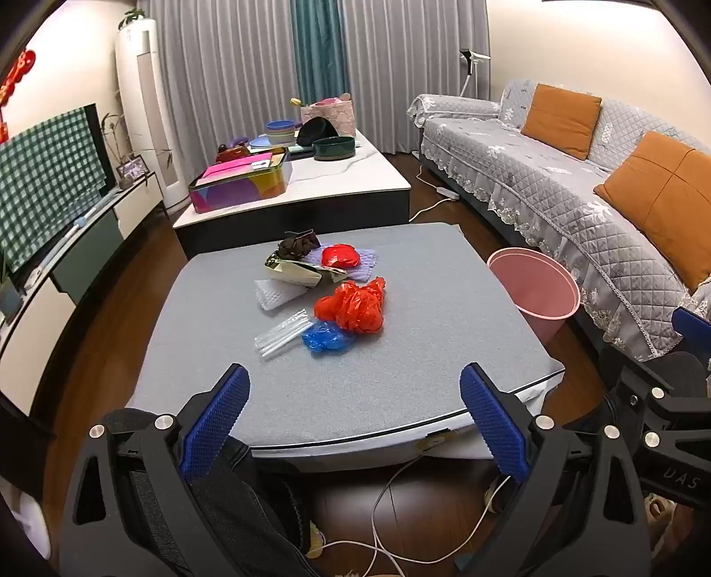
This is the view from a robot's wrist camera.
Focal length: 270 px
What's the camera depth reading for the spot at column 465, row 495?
43.4 cm.
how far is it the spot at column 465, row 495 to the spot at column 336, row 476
28.8 cm.
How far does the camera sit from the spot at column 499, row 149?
92.3 cm.
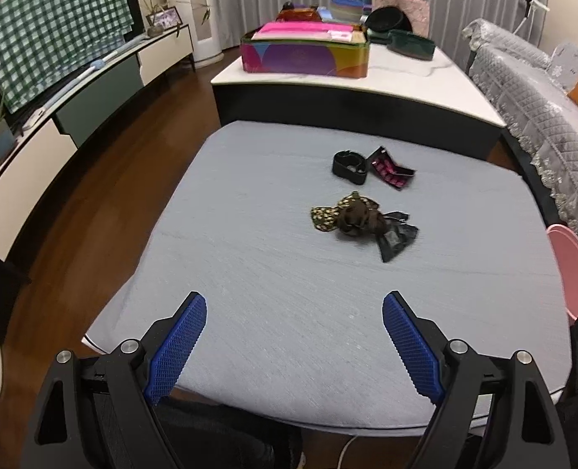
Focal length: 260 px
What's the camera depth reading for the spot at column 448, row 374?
6.1 cm.
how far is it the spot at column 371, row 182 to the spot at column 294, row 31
33.4 cm.
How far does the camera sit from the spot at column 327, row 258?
31.2 cm.
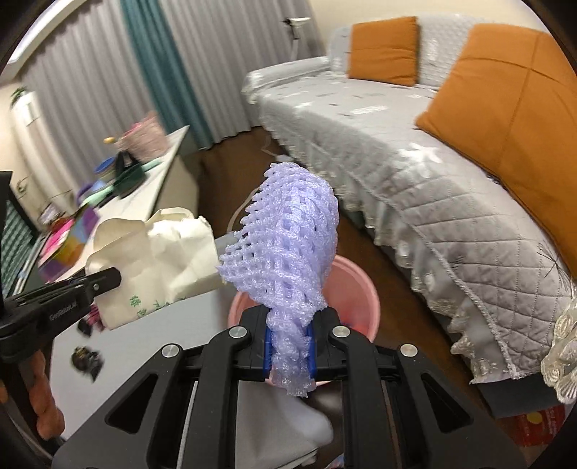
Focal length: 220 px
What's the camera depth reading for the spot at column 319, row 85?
102.0 cm.
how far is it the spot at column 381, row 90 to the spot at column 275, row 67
102.2 cm.
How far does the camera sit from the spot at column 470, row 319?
28.3 cm.
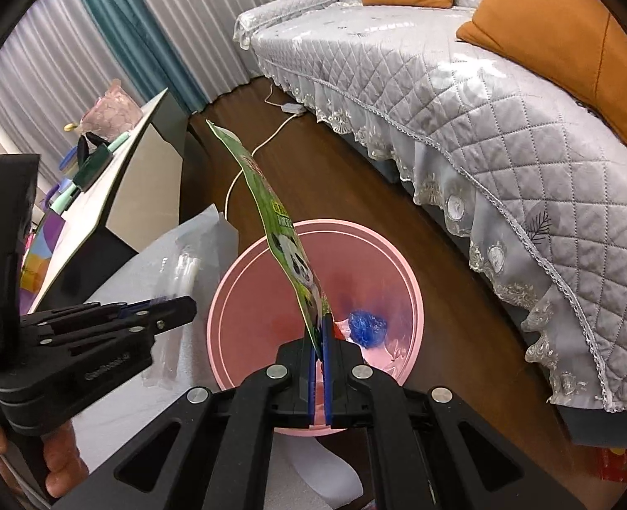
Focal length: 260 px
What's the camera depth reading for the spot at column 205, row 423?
5.5 cm.
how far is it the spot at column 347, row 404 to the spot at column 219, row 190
97.5 cm.
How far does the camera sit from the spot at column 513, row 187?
20.6 cm.
